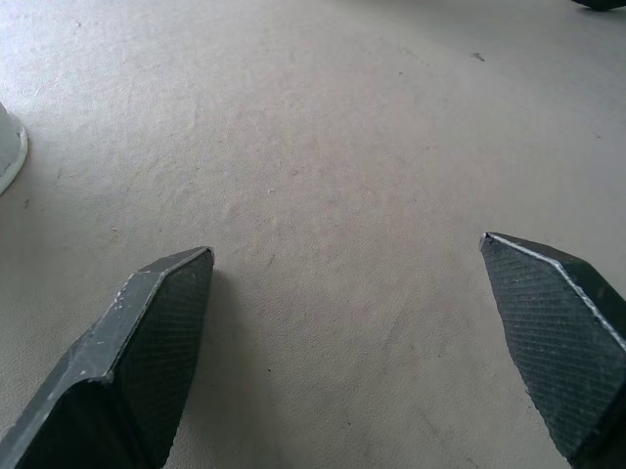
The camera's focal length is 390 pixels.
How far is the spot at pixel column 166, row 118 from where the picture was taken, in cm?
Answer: Somewhere near 13.9 centimeters.
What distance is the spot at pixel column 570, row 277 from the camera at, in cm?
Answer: Estimated at 6.7 centimeters.
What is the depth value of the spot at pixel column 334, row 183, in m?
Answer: That's 0.128 meters.
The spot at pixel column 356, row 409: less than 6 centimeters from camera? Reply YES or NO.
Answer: NO
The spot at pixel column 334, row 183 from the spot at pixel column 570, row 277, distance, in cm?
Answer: Estimated: 7.6 centimeters.
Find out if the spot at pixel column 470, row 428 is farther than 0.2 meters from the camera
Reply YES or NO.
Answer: NO
